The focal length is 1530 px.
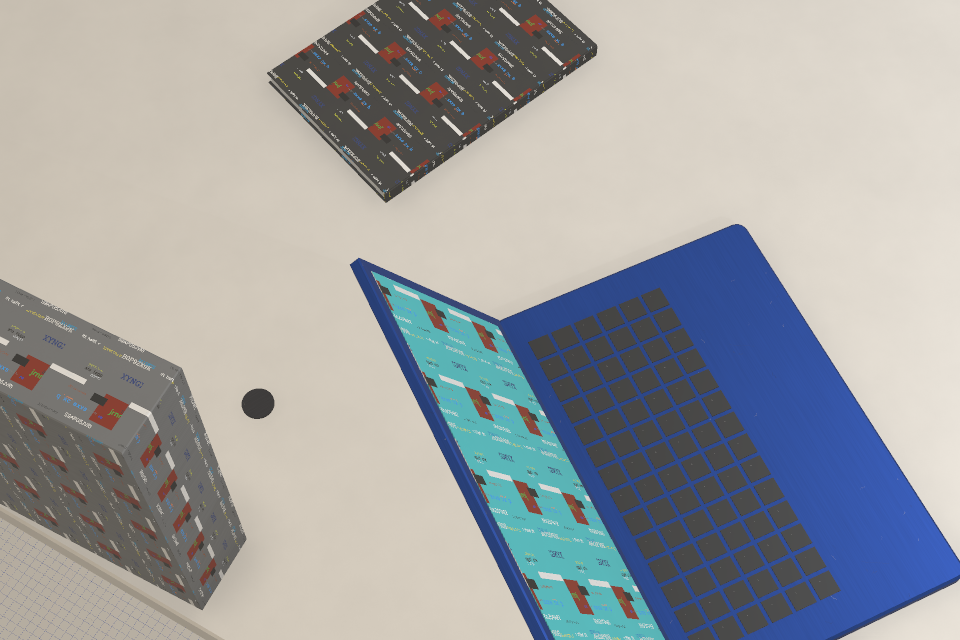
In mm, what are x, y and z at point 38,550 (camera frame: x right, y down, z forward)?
(-496, 259, 1720)

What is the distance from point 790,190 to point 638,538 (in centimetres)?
32.7

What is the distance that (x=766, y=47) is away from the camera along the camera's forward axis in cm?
128.6

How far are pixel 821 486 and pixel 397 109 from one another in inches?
17.70

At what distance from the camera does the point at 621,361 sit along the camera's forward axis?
113.3cm

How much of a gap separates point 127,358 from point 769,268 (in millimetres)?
534

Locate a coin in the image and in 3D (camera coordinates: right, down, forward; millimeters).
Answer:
[258, 403], at (-163, 62, 1127)

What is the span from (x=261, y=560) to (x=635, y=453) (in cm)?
27.6

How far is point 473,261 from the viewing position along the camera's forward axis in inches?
46.73

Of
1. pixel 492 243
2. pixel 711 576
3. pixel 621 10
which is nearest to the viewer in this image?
pixel 711 576

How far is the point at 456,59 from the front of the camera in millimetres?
1263

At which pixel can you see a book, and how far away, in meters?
[426, 79], 1.253 meters

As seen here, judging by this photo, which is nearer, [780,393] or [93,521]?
[93,521]

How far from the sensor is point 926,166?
1230mm

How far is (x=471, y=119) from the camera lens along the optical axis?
1.234 meters

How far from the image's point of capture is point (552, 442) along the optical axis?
1.079m

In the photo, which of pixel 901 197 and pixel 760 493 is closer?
pixel 760 493

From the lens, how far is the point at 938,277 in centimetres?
118.1

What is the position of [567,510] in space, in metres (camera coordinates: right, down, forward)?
(0.058, 0.127, 1.020)
